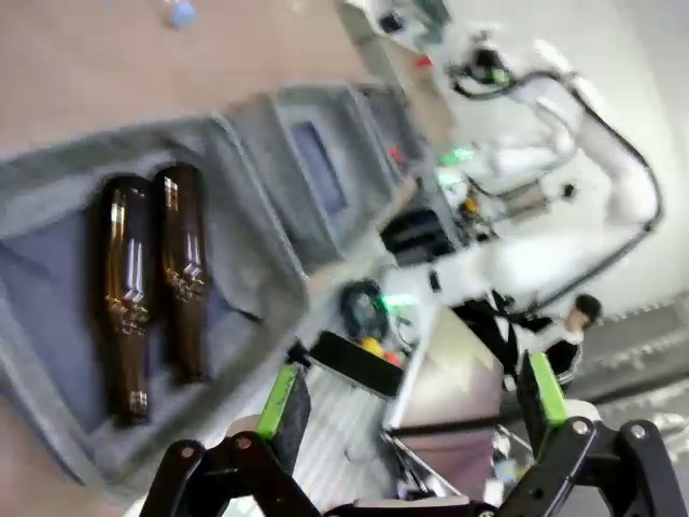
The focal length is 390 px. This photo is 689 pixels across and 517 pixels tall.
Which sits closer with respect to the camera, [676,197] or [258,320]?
[258,320]

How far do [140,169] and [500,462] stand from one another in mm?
1313

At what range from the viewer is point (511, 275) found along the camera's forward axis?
0.81 meters

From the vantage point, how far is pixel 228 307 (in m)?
0.40

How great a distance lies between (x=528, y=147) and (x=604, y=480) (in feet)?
6.74

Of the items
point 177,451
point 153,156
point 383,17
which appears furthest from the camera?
point 383,17

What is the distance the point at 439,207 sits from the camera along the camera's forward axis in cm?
194.3

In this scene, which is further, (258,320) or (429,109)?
(429,109)

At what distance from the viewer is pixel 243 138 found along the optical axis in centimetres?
41.3

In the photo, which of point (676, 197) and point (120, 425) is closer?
point (120, 425)

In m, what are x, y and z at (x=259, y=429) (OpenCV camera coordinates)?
(-0.025, 0.048, 0.105)

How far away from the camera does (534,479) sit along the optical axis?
0.230 ft

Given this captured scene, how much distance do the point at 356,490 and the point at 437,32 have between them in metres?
2.70

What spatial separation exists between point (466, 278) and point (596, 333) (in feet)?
10.36

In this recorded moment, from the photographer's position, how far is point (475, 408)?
1033mm

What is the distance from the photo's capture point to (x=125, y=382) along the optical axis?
0.845 feet

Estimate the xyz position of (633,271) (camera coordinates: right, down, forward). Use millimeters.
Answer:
(2719, 69, 2968)

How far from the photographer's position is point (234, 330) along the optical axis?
1.284 feet

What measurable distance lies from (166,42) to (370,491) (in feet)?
2.82

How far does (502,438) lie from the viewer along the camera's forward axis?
1.23 meters

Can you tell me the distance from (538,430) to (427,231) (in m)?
2.47

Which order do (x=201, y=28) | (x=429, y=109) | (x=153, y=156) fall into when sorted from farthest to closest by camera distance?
1. (x=429, y=109)
2. (x=201, y=28)
3. (x=153, y=156)

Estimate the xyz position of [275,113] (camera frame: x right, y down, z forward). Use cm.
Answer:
(-7.4, -16.1, 39.1)
